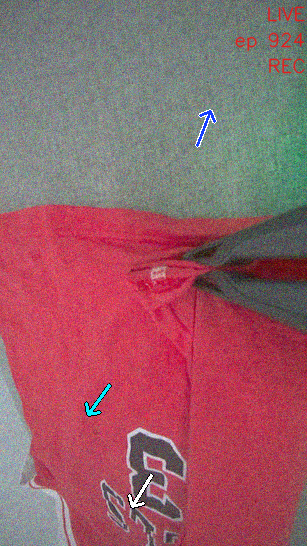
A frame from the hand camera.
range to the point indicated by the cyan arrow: 6.2 inches.
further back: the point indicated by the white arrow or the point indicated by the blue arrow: The point indicated by the white arrow.
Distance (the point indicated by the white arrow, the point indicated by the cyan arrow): 3.7 inches.
